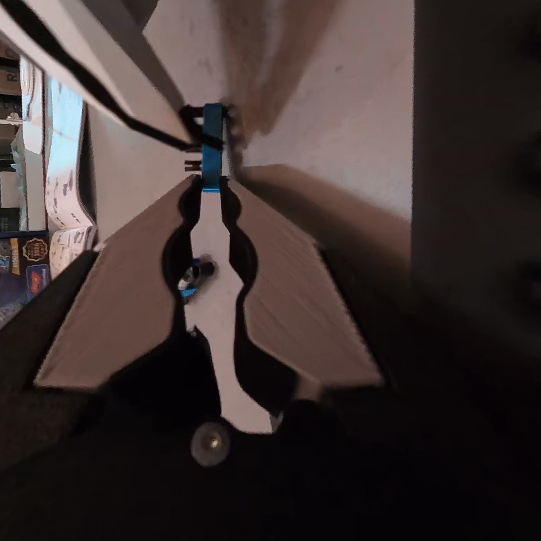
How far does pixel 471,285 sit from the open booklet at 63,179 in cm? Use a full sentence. The actual distance between the open booklet at 63,179 and pixel 471,285 is close to 34.8 centimeters.
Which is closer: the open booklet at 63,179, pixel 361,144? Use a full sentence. Of the open booklet at 63,179 and pixel 361,144, the camera is closer to pixel 361,144.
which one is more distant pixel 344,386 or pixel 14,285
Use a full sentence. Comparing pixel 14,285 and pixel 344,386, the more distant object is pixel 14,285.
